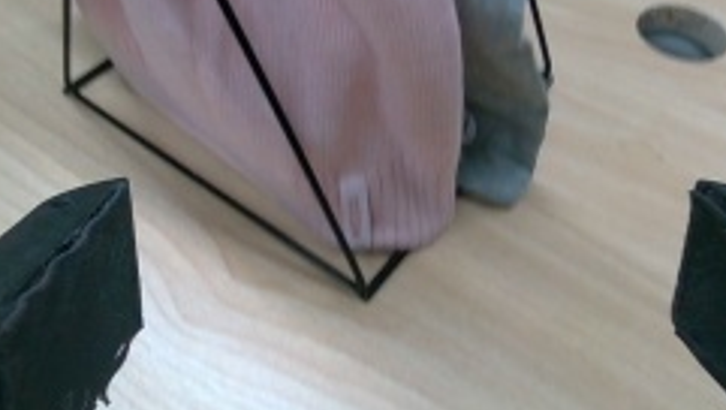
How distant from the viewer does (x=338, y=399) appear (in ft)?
0.774

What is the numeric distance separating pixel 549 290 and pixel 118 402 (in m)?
0.167

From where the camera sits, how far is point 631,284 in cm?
26.6

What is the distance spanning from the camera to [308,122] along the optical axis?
221 mm

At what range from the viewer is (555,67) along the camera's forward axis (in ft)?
1.125

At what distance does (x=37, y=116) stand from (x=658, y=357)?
0.968 ft

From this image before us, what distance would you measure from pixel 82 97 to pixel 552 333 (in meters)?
0.245

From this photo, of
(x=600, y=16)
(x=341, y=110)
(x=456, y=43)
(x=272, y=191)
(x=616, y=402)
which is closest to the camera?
(x=456, y=43)

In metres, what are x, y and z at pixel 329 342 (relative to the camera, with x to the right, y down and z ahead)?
(-0.013, 0.051, 0.249)

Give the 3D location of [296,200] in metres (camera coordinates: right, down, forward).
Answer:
(-0.026, -0.002, 0.259)

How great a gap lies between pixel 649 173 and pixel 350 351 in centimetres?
16.1

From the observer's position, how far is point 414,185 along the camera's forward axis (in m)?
0.249

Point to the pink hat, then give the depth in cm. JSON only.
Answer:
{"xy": [284, 1], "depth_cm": 18.7}

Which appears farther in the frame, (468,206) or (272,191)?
(468,206)

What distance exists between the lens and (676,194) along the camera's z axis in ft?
0.966

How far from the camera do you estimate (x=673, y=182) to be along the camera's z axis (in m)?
0.298

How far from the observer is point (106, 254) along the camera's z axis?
84 millimetres

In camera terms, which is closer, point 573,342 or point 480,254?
point 573,342
